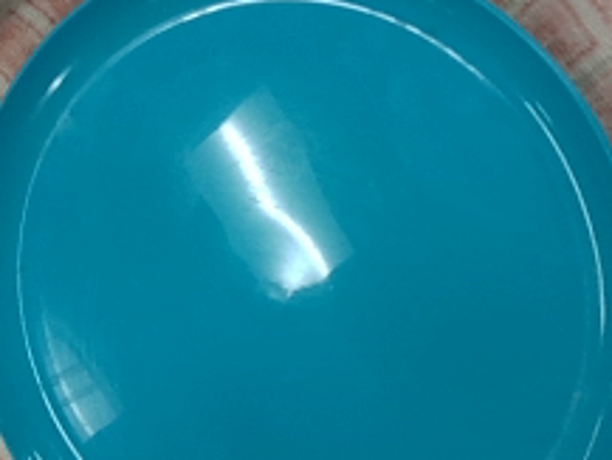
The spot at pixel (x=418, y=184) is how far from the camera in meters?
0.206 meters.
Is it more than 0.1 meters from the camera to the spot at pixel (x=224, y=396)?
Yes.
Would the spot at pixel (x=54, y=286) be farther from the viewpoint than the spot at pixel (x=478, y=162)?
Yes.
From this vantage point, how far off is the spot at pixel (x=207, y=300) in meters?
0.224 meters.
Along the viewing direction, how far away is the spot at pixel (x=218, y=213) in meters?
0.222 meters.
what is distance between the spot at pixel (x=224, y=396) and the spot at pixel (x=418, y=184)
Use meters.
0.075 meters.
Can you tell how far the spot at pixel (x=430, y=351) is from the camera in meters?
0.208 meters.
